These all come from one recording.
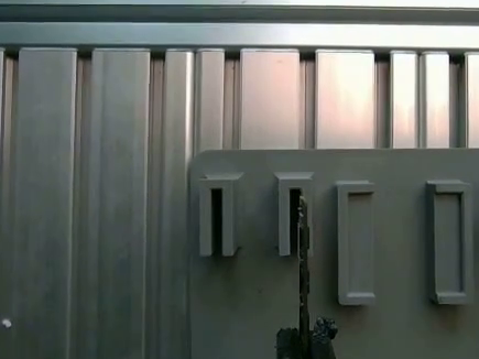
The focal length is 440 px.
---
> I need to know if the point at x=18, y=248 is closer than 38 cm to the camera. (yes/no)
Yes.
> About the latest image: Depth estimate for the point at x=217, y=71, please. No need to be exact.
23 cm.
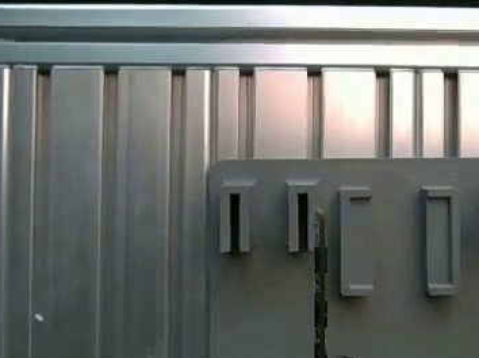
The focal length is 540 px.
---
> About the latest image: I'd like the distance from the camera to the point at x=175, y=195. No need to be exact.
31 cm.
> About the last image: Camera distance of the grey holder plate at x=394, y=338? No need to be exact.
30 cm.
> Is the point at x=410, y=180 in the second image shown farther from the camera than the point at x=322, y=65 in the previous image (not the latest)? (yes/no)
Yes.
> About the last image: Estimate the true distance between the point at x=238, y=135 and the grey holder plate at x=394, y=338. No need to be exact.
15 cm.
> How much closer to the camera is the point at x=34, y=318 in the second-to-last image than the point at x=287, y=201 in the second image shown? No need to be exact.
6 cm.
